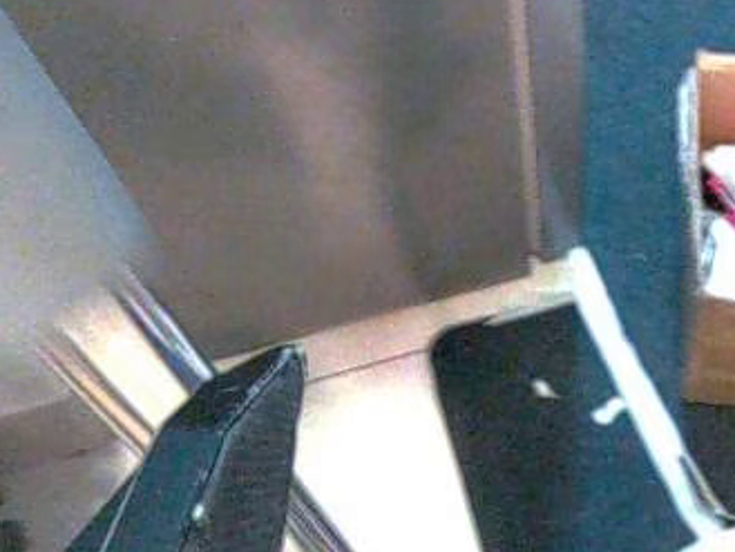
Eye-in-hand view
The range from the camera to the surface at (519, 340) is 967 mm.
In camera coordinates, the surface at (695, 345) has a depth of 797 mm.
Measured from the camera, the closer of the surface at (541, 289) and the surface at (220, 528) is the surface at (220, 528).
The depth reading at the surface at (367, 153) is 829 mm.
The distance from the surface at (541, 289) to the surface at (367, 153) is 289 mm.
